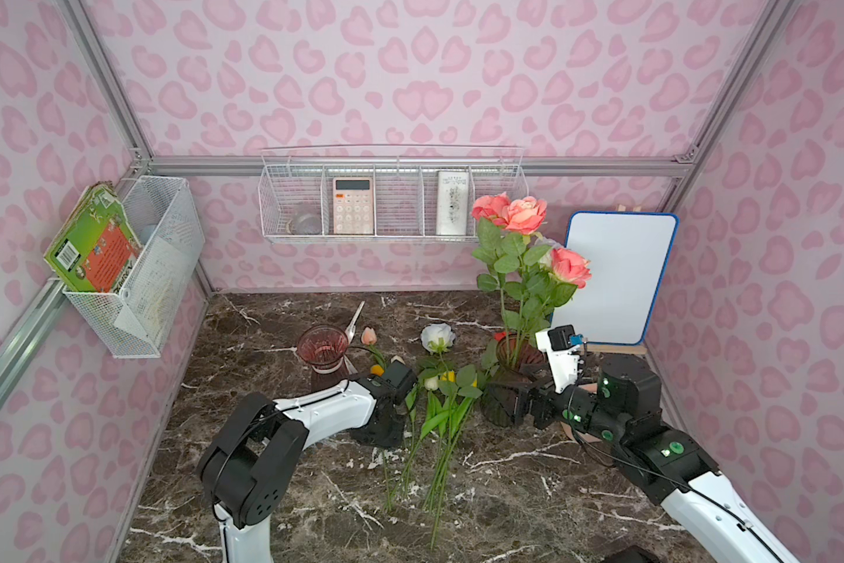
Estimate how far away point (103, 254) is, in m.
0.75
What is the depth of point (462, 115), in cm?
91.2
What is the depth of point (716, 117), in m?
0.88
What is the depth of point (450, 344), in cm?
108.5
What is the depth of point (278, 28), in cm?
79.8
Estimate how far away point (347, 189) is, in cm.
95.3
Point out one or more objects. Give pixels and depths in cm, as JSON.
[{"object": "round metal tin", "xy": [305, 224], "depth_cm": 95.0}, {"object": "white mesh side basket", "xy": [136, 321], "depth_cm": 73.5}, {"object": "pink calculator", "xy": [352, 197], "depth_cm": 95.4}, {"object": "white remote control", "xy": [452, 195], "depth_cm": 93.8}, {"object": "green red book", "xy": [93, 247], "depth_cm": 72.8}]
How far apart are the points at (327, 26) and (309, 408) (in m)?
0.69
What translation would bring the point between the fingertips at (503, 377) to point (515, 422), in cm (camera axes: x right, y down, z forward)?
-0.5, 5.5, -8.6
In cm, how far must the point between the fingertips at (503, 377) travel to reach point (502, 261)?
19.8
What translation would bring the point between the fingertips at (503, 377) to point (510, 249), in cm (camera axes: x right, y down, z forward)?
1.6, -21.4, 2.1
